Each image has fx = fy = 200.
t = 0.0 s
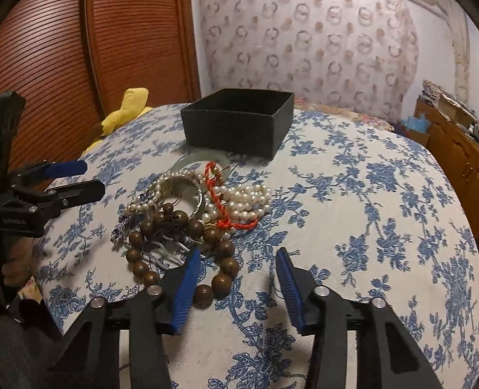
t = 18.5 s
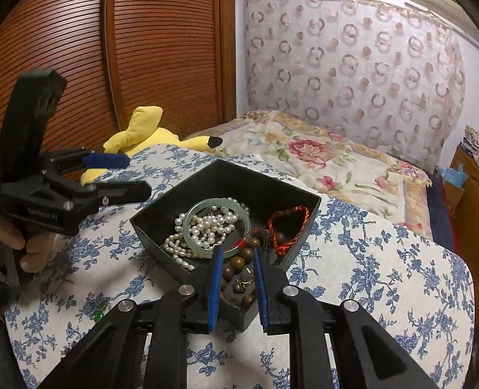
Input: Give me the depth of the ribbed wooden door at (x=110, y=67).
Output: about 0.565 metres
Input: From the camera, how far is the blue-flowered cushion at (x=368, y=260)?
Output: about 0.178 metres
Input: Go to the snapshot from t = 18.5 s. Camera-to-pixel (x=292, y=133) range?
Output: about 1.174 metres
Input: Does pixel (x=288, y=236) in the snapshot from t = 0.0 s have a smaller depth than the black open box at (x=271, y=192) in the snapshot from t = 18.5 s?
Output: yep
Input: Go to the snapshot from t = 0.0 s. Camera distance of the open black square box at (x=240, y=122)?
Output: about 0.218 metres
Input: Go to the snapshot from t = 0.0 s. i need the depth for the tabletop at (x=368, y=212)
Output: about 0.166 metres
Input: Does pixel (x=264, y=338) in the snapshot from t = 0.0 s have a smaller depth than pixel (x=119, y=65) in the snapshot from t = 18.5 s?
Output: yep
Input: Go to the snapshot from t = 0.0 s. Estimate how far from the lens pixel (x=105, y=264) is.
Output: about 0.141 metres
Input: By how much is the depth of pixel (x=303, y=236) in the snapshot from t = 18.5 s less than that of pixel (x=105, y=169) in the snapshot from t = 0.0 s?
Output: 0.096 metres
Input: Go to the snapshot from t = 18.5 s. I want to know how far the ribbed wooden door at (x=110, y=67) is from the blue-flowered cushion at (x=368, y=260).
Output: about 0.984 metres
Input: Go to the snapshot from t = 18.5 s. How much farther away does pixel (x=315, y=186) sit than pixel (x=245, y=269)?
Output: about 0.556 metres
